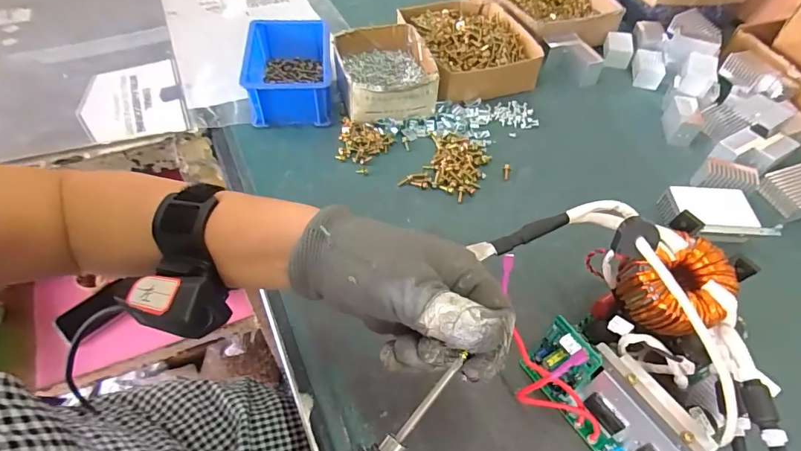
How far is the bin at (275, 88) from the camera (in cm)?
52.5
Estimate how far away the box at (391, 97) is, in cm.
53.2
